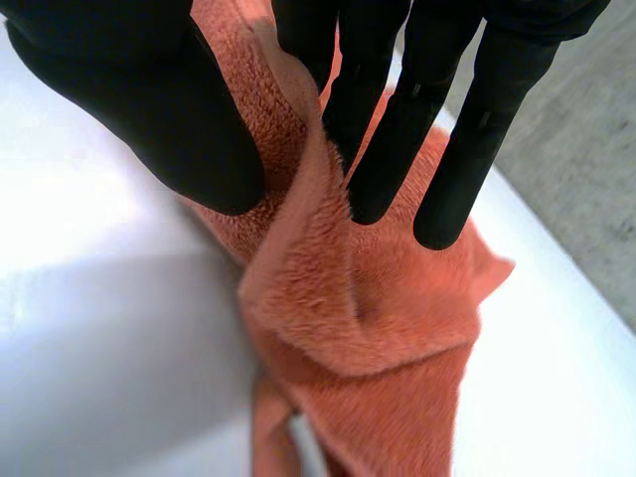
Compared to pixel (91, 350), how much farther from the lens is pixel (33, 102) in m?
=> 0.042 metres.
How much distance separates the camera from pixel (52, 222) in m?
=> 0.145 metres.
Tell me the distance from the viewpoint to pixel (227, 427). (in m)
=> 0.137 metres.
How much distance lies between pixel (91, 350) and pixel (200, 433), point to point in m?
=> 0.045 metres.
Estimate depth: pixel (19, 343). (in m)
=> 0.119 metres.
